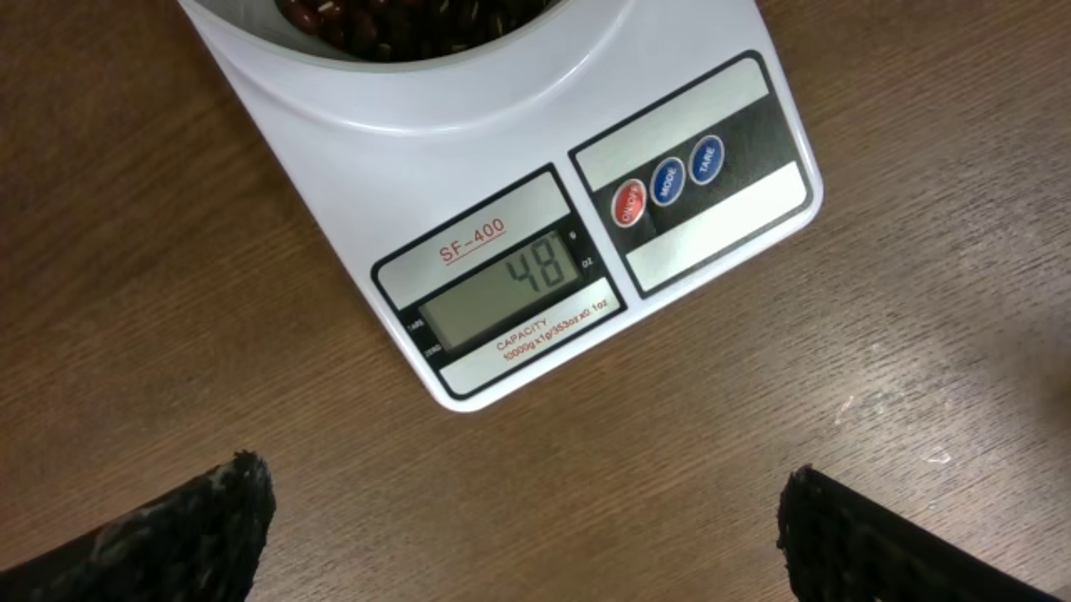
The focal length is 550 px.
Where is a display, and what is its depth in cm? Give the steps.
Location: (532, 270)
Opposite edges: (433, 329), (568, 252)
Apparent span = √((568 - 433)² + (329 - 252)²) = 155 px
True span ≈ 5.2 cm
Distance = focal length × true span / apparent span = 550 × 5.2 / 155 = 18.5 cm
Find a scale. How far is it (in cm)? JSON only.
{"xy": [548, 174], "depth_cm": 17.2}
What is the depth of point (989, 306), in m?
0.210
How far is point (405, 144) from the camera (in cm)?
16.5
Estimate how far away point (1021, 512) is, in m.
0.225
